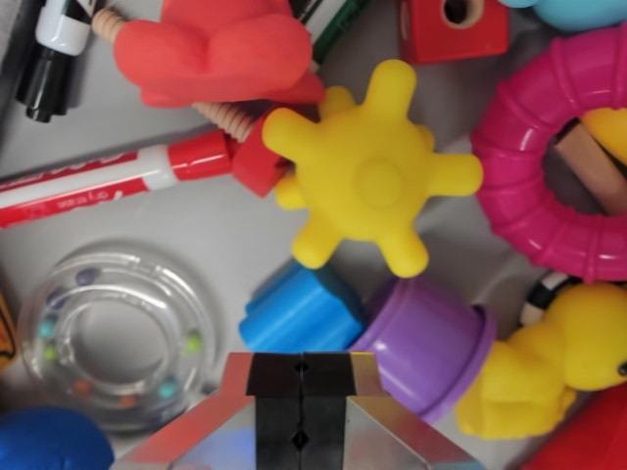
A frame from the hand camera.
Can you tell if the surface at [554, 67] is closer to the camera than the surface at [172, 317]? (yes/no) Yes.
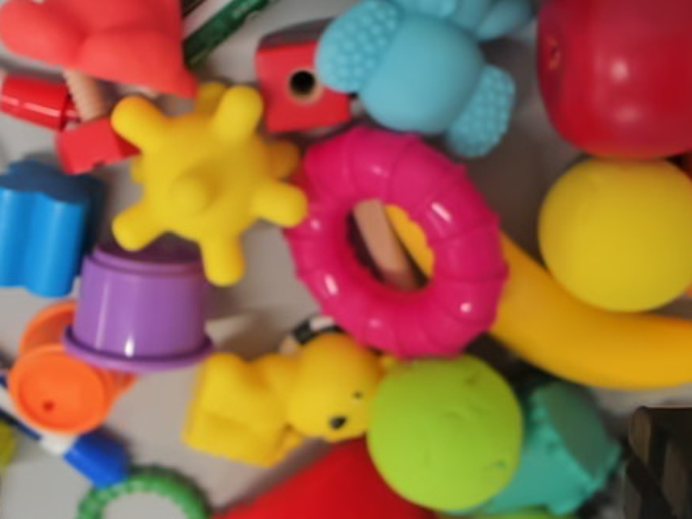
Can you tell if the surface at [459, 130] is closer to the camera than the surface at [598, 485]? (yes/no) Yes.
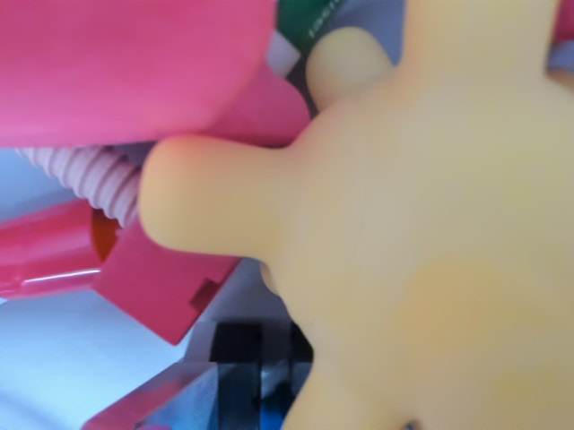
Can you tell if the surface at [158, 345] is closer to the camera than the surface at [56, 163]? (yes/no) No.
